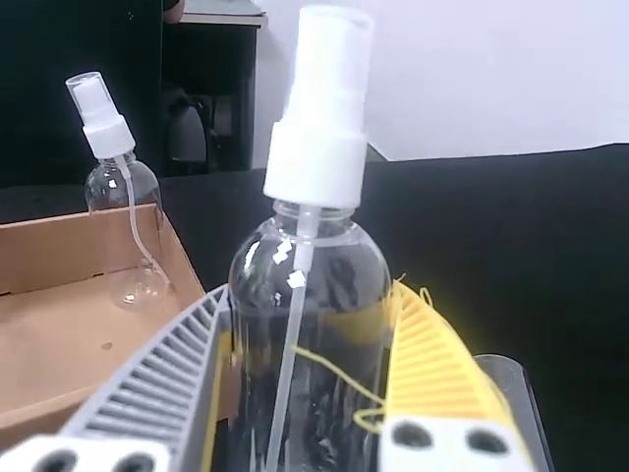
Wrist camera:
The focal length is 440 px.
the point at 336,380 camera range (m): 0.111
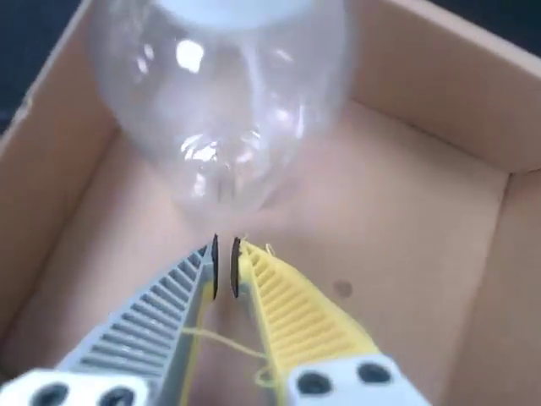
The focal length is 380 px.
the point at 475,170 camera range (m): 0.196
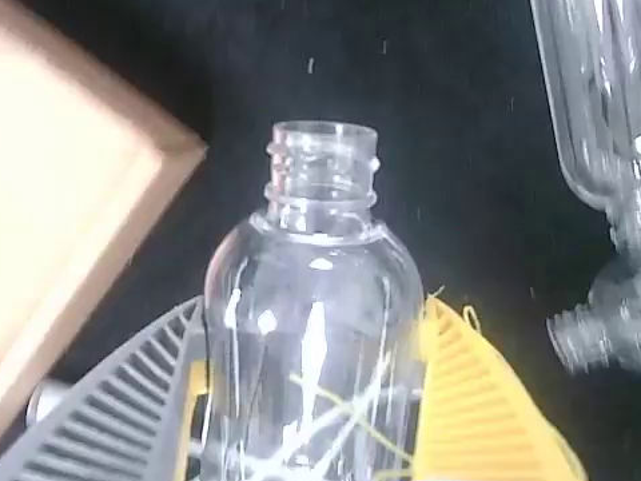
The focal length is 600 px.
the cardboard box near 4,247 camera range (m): 0.300
